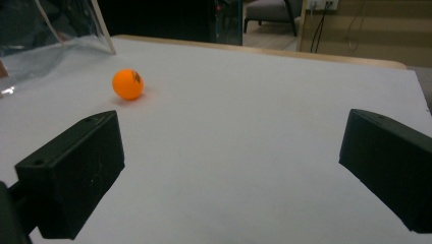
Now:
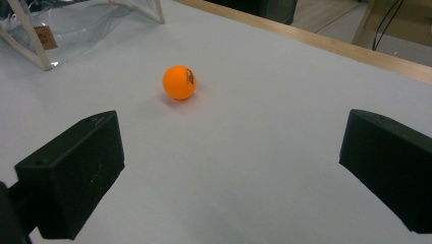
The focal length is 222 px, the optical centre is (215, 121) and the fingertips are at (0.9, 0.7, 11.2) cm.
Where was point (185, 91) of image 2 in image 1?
[133, 90]
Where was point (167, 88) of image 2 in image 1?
[116, 90]
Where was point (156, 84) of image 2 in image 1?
[108, 94]
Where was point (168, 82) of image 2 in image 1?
[116, 84]
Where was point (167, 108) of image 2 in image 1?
[118, 107]
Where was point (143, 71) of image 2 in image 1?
[95, 87]
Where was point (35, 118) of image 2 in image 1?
out of view
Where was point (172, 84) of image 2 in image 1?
[120, 85]
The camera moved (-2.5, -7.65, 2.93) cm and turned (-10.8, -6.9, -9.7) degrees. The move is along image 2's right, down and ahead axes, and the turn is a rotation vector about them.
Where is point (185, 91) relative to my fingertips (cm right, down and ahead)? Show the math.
In image 1: (133, 90)
Lens distortion: small
Corrected for the turn = (133, 90) rotated by (10.8, 6.9, 9.7) degrees = (169, 36)
Disparity in y = 36 - 91 = -55 px
Pixels from centre = 36 - 121 = -85 px
Depth = (focal length * move down - pixels from centre * move ahead) / disparity = (222 * (-7.65) - (-85) * 2.93) / (-55) = (-1698.3 - (-249.05)) / (-55) = -1449.25 / (-55) = 26.4 cm
Right of the camera = (x - centre x) * depth / focal length = (185 - 215) * 26.4 / 222 = -3.6 cm
Down from the camera = (y - centre y) * depth / focal length = (91 - 121) * 26.4 / 222 = -3.6 cm
Offset = (right, down, depth) - fingertips = (-3.6, -3.6, 26.4) - (0.9, 0.7, 11.2) = (-4.5, -4.3, 15.2) cm
Would the fingertips close on that exact spot? no
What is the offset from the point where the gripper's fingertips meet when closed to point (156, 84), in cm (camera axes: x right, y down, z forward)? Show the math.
In image 1: (108, 94)
Lens distortion: small
Corrected for the turn = (108, 94) rotated by (10.8, 6.9, 9.7) degrees = (144, 37)
Disparity in y = 37 - 84 = -47 px
Pixels from centre = 37 - 121 = -84 px
Depth = (focal length * move down - pixels from centre * move ahead) / disparity = (222 * (-7.65) - (-84) * 2.93) / (-47) = (-1698.3 - (-246.12)) / (-47) = -1452.18 / (-47) = 30.9 cm
Right of the camera = (x - centre x) * depth / focal length = (156 - 215) * 30.9 / 222 = -8.2 cm
Down from the camera = (y - centre y) * depth / focal length = (84 - 121) * 30.9 / 222 = -5.1 cm
Offset = (right, down, depth) - fingertips = (-8.2, -5.1, 30.9) - (0.9, 0.7, 11.2) = (-9.1, -5.8, 19.7) cm
Would the fingertips close on that exact spot? no
